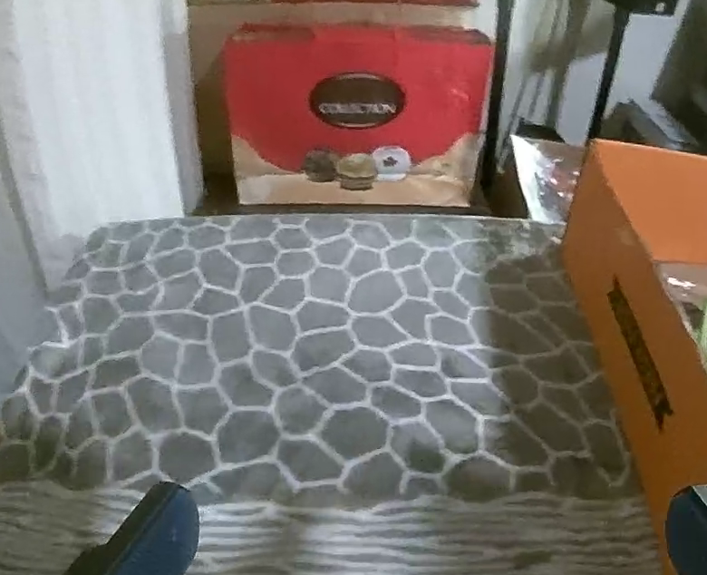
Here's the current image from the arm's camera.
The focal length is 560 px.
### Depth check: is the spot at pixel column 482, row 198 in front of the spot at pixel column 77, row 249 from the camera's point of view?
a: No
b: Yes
a

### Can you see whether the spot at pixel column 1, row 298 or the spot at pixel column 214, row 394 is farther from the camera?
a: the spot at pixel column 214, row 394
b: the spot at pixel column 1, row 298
b

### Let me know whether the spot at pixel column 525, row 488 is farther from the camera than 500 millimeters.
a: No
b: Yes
a

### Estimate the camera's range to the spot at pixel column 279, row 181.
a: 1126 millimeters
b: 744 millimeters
b

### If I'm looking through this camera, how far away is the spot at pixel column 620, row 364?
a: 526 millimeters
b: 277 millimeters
b

